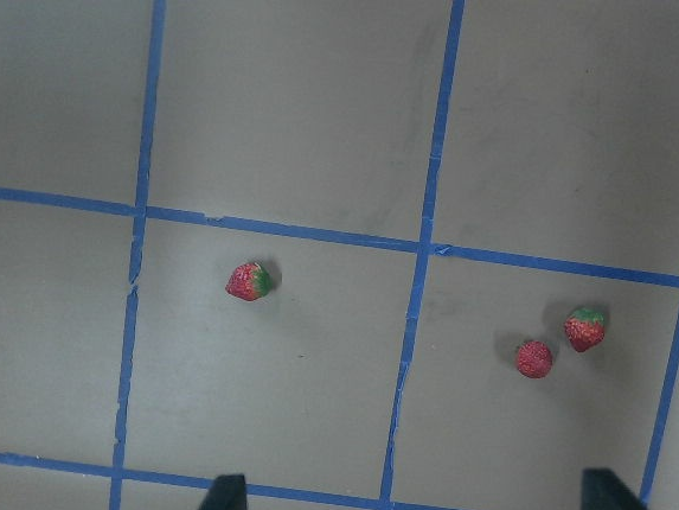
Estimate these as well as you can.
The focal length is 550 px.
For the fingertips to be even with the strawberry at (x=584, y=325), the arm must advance 299 millimeters.
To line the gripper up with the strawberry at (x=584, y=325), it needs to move 164 millimeters to the right.
